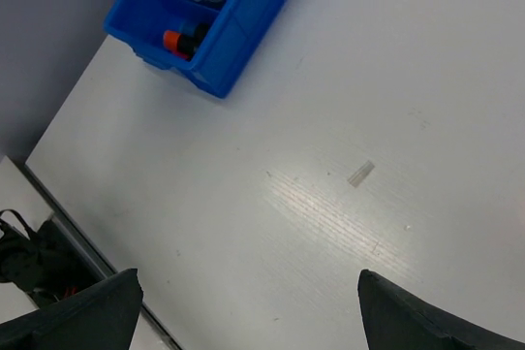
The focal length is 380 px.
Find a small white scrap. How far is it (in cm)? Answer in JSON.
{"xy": [356, 178], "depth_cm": 42.9}
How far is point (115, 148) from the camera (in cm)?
59.8
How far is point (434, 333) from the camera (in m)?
0.084
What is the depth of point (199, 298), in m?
0.483
